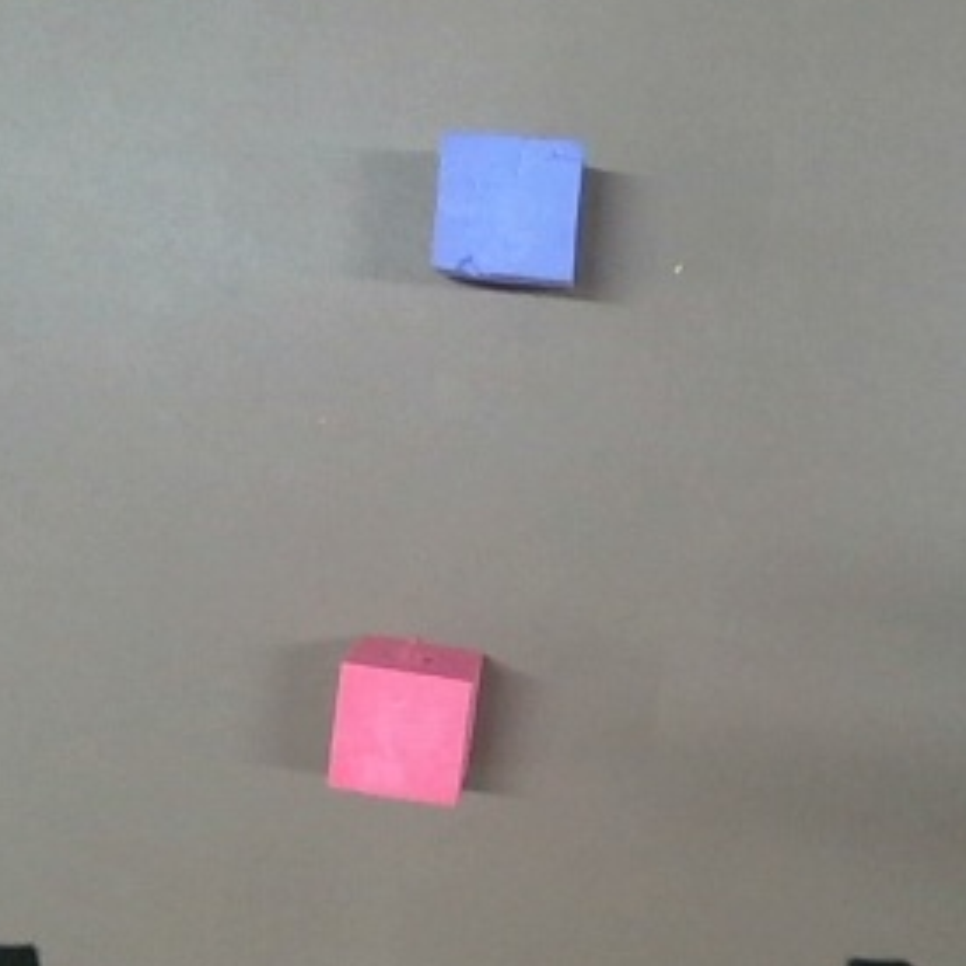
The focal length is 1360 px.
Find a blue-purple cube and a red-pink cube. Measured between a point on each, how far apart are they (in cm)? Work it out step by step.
Blue-purple cube: at (505, 225), depth ≈ 58.4 cm
Red-pink cube: at (404, 691), depth ≈ 61.1 cm
Offset in the image plane ≈ 20.9 cm
Depth offset = 61.1 − 58.4 = 2.7 cm
Total distance = √(offset in the image plane² + depth offset²) = √(20.9² + 2.7²) = 21.1 cm
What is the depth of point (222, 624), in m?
0.67
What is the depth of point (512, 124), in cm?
63.7
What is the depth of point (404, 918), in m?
0.68
